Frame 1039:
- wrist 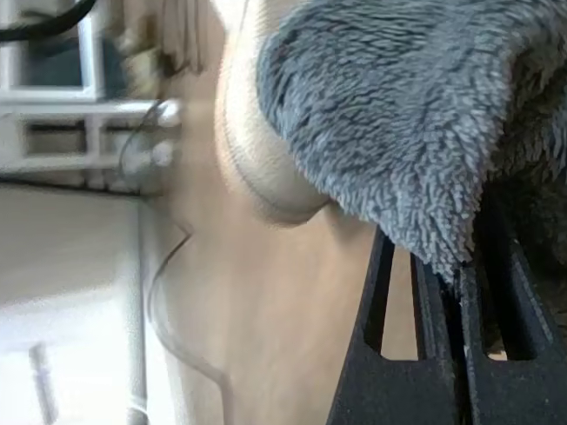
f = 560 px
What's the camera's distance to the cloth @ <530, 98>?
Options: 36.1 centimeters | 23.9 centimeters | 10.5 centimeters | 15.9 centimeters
10.5 centimeters
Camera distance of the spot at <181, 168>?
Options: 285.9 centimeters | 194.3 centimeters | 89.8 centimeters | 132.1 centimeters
132.1 centimeters
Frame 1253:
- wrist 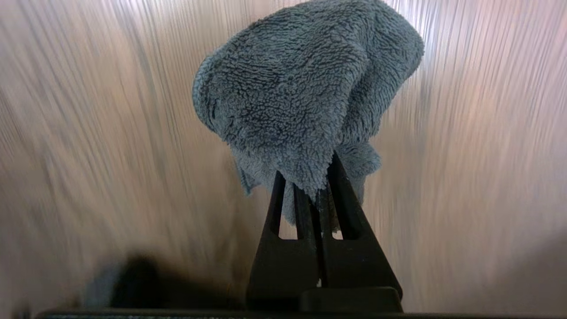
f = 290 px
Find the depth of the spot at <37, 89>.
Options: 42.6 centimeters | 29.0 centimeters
42.6 centimeters
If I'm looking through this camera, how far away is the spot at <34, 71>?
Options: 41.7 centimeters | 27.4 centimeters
41.7 centimeters
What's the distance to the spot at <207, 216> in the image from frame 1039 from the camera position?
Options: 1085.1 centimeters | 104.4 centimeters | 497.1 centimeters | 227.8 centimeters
104.4 centimeters
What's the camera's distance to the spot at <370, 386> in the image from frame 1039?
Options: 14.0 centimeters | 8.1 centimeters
8.1 centimeters
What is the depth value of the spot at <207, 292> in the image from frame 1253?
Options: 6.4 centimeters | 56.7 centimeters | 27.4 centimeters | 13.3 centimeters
56.7 centimeters
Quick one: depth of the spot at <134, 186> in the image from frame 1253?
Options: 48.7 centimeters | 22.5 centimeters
48.7 centimeters
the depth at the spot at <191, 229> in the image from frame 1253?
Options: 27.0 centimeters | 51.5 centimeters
51.5 centimeters
